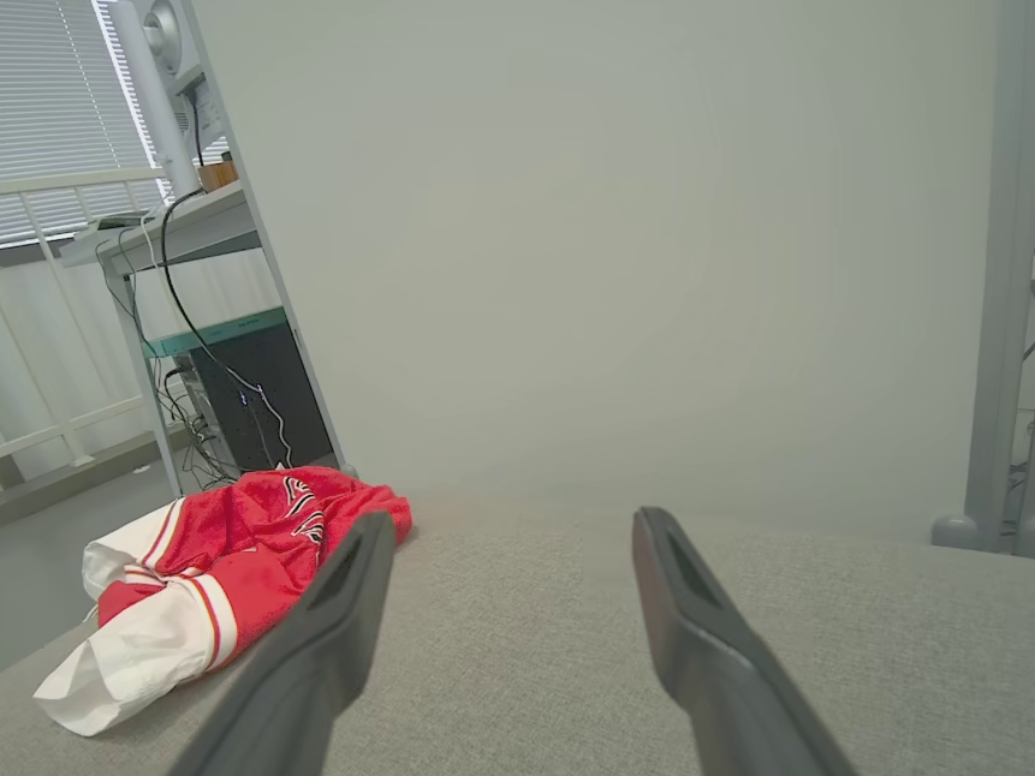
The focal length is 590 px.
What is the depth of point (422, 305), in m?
0.87
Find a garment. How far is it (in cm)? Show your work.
Location: (219, 573)
Opposite edges: (73, 650), (375, 485)
Size in pixels = √((375 - 73)² + (650 - 485)²) = 344 px
Physical size ≈ 25.0 cm
Depth = focal length · physical size / size in pixels = 590 · 25.0 / 344 = 42.9 cm
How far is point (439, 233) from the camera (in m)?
0.80
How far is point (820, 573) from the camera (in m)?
0.34
